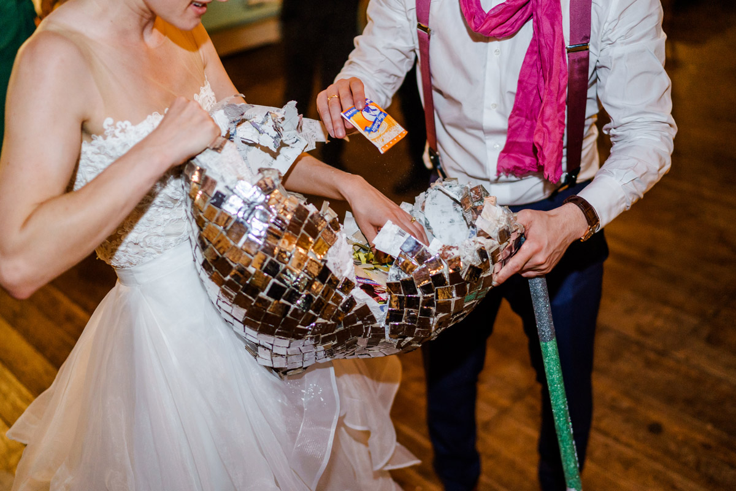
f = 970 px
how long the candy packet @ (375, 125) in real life Approximately 0.08 m.
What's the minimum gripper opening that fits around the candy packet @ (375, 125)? Approximately 0.05 m.
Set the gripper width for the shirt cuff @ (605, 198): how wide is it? Approximately 0.06 m.
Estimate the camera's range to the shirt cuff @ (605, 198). Approximately 1.41 m.
